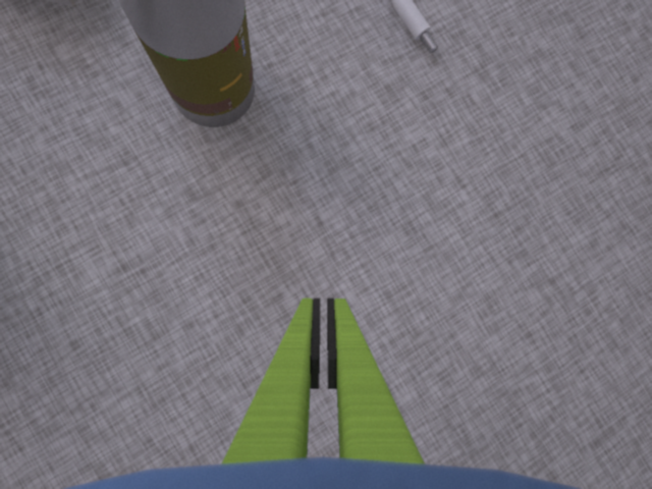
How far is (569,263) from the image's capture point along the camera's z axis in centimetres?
24.3

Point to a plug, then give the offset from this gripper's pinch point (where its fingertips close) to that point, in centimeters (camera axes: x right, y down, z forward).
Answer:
(415,22), offset (4.8, -13.6, 11.4)

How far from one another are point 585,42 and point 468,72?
2.91 inches

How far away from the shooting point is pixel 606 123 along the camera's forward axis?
0.25m

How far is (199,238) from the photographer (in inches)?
8.83

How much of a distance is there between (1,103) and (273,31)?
140mm

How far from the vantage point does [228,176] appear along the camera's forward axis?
22.9 centimetres

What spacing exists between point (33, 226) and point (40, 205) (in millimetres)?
11

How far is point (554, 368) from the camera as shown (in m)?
0.24

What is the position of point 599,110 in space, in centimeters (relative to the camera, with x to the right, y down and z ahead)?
(15.4, -7.6, 25.5)

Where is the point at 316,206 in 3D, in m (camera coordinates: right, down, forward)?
(-0.005, -0.020, 0.232)

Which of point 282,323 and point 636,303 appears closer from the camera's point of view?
point 282,323

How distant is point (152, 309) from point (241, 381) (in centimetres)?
5.6

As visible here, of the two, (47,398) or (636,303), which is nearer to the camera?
(47,398)

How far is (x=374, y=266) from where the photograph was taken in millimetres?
232

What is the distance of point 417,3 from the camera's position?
0.25m

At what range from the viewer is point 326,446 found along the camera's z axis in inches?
8.64

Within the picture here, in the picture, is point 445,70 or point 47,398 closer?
point 47,398

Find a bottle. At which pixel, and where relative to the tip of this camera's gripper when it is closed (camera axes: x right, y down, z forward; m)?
[199,55], offset (-0.045, -0.087, 0.037)
